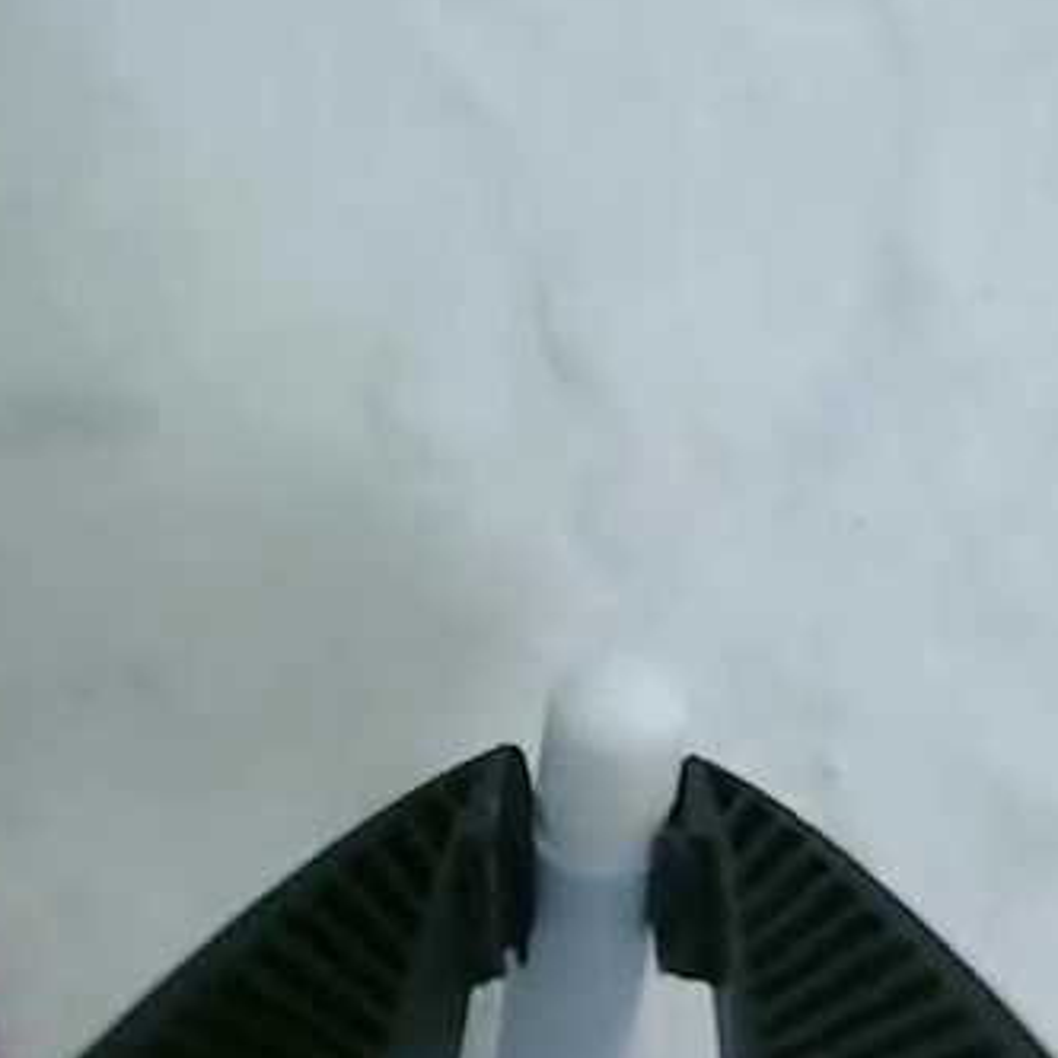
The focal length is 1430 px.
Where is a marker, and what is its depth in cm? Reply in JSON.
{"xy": [613, 740], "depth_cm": 13.0}
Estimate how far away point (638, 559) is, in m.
0.172
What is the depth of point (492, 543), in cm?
17.1
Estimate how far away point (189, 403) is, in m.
0.173
